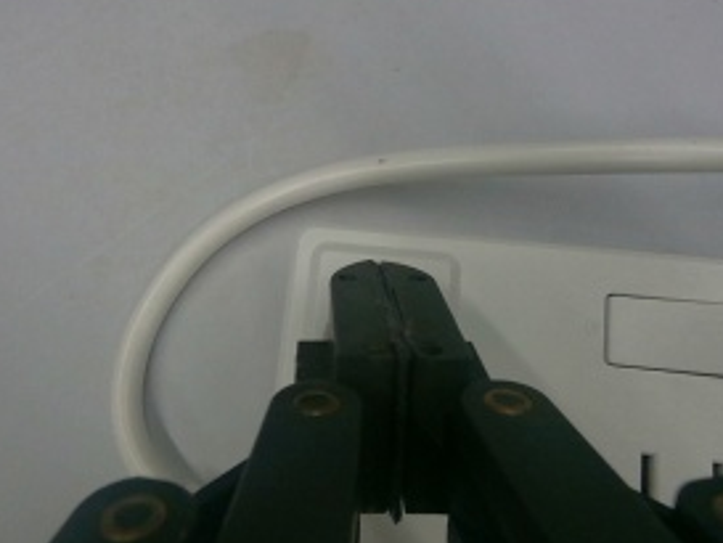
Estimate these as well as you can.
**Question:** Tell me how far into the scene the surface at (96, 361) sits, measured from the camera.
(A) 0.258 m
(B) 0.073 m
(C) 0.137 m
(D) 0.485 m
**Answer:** (C) 0.137 m

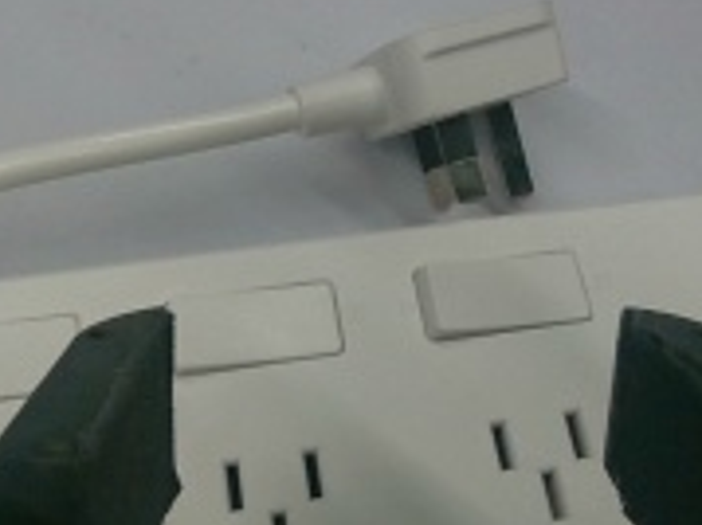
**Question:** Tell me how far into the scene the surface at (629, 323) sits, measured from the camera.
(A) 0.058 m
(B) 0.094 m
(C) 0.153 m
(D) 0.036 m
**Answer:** (B) 0.094 m

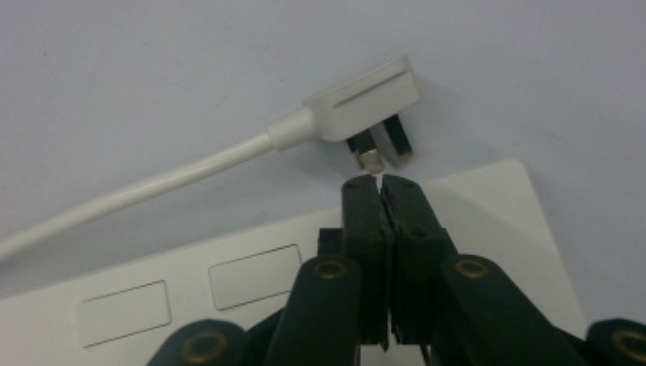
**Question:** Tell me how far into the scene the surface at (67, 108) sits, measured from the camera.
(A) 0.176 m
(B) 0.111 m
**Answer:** (A) 0.176 m

